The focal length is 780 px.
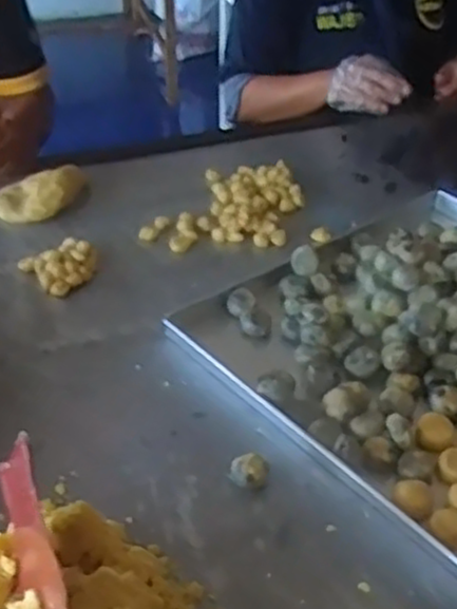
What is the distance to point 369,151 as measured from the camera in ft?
4.354

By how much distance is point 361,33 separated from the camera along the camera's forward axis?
1456 mm

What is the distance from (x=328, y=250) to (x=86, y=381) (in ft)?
1.259

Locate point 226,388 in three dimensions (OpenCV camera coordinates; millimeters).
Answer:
(-2, 95, 864)

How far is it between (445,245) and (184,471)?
497 millimetres

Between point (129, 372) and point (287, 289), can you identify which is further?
point (287, 289)

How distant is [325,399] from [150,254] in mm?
361

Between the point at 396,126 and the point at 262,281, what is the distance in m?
0.478

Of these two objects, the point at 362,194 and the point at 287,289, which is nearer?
the point at 287,289

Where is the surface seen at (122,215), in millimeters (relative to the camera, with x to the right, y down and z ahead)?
(-149, -122, 1140)

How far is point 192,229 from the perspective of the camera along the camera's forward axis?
1.119 m

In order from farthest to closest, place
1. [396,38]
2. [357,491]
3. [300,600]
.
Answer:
1. [396,38]
2. [357,491]
3. [300,600]

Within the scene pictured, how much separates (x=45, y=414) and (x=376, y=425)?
355mm

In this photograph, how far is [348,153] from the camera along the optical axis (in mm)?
1350

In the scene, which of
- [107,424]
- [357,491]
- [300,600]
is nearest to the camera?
[300,600]

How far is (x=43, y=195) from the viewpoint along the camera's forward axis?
3.752 ft

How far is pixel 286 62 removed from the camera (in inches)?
58.39

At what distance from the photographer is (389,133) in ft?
4.349

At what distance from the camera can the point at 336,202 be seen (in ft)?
4.077

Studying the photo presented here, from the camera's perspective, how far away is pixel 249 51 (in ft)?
4.899

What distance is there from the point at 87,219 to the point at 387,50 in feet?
2.217

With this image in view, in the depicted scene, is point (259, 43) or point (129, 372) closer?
point (129, 372)

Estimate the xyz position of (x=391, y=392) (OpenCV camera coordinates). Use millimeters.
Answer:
(175, 94, 824)
